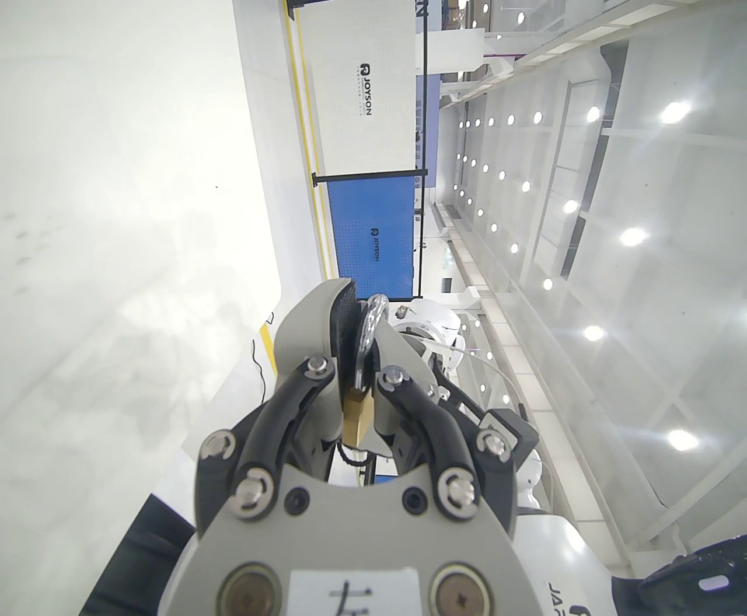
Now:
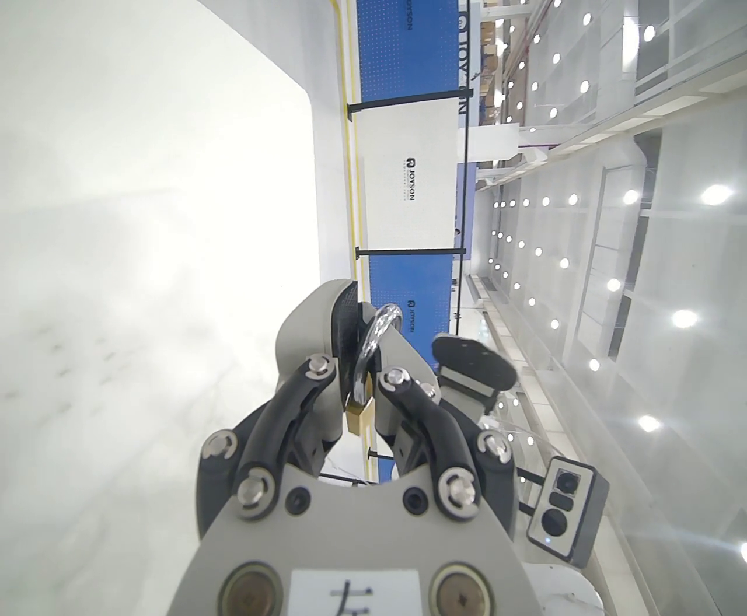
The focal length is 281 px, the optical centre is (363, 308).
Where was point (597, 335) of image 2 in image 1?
[552, 256]
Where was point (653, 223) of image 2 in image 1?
[613, 142]
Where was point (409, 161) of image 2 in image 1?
[364, 67]
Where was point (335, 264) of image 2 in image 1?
[291, 194]
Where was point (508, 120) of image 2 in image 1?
[473, 24]
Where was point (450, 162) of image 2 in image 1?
[408, 70]
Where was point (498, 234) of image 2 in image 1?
[463, 158]
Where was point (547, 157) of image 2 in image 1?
[513, 69]
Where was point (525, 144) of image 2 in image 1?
[491, 54]
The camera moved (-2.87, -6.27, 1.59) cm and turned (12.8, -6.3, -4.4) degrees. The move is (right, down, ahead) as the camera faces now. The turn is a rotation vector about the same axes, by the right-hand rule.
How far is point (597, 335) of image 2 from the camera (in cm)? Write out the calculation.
In image 1: (552, 256)
Lens distortion: too large to triangulate
Depth by eye ≈ 860.4 cm
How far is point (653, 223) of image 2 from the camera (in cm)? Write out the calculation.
In image 1: (613, 142)
Lens distortion: too large to triangulate
Depth by eye ≈ 726.0 cm
